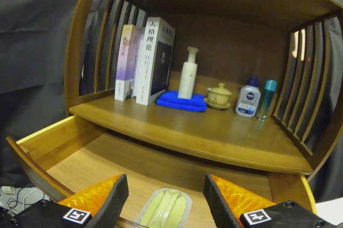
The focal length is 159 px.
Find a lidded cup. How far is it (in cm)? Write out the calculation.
Pixel: (219, 96)
Opposite edges: (207, 94), (231, 97)
Size in pixels = √((231 - 207)² + (97 - 94)²) = 24 px
Real size ≈ 7.1 cm
Depth = focal length · real size / size in pixels = 159 · 7.1 / 24 = 47.0 cm
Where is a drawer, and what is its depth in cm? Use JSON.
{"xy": [89, 161], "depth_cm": 30.8}
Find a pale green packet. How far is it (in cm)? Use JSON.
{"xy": [165, 210], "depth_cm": 21.0}
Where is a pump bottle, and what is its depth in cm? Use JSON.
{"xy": [188, 74], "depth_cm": 44.4}
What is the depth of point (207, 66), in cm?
51.2
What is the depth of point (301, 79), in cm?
30.4
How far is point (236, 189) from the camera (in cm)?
10.4
